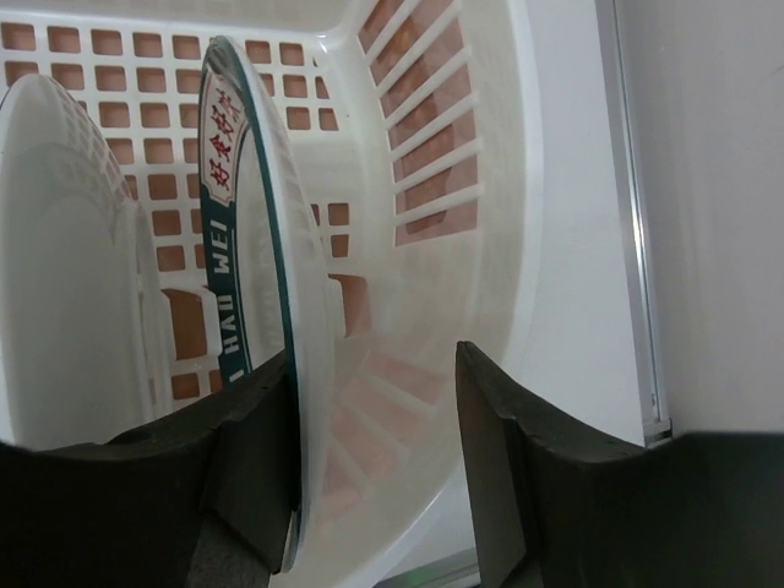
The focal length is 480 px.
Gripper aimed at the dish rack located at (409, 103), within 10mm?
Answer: no
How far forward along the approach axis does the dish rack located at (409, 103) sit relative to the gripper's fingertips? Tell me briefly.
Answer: 187mm in the pointing direction.
